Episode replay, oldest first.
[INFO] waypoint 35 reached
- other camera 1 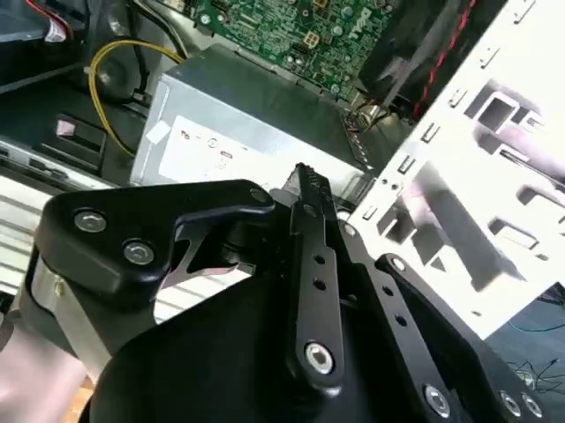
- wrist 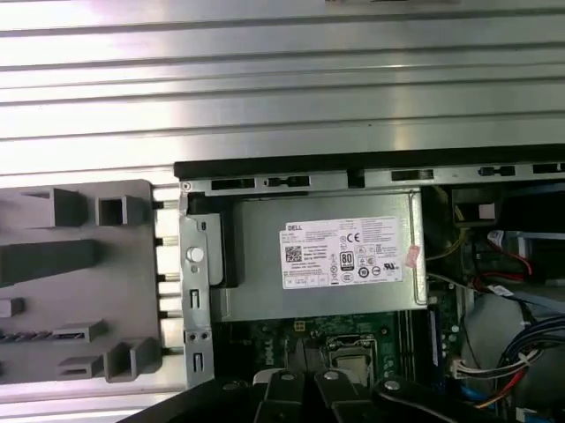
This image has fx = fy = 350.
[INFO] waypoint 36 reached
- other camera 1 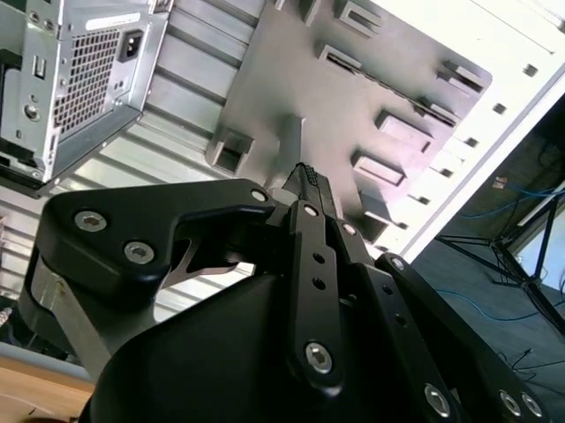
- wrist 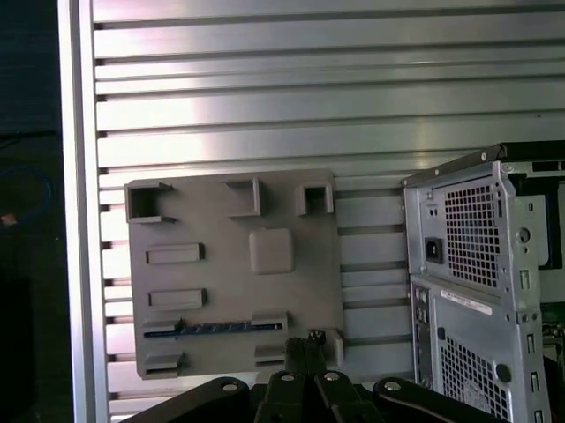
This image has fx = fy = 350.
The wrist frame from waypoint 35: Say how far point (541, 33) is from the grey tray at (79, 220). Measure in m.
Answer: Estimated: 0.553 m.
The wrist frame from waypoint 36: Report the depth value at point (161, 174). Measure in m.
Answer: I'd say 0.372 m.
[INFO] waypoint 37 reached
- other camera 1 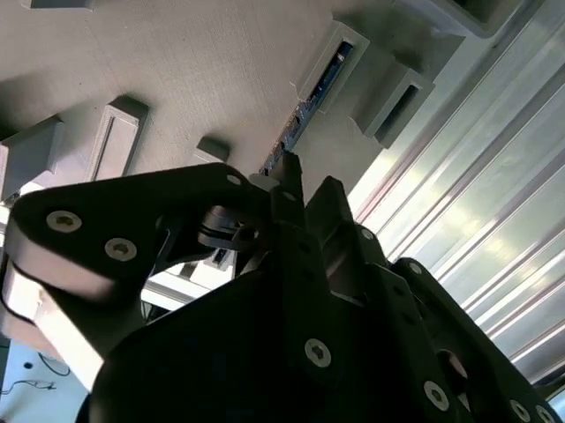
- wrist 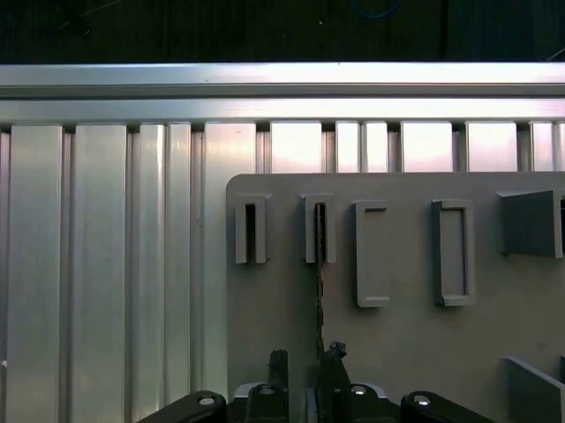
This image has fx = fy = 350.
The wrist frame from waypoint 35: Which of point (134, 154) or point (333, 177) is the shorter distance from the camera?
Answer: Pretty sure it's point (333, 177).
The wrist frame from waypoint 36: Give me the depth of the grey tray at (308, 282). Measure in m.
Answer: Depth: 0.366 m.
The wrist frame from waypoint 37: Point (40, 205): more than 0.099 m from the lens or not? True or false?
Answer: true
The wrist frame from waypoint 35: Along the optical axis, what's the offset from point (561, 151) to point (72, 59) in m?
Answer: Point (72, 59) is 0.157 m farther back.
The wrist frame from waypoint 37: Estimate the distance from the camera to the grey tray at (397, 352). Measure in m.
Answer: I'd say 0.200 m.
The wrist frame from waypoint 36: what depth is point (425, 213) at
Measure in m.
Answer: 0.355 m.
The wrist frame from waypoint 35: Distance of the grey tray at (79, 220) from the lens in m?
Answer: About 0.369 m.
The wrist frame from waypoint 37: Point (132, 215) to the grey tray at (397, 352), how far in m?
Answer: approx 0.175 m
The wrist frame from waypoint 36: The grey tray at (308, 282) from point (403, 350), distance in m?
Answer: Roughly 0.127 m in a straight line.
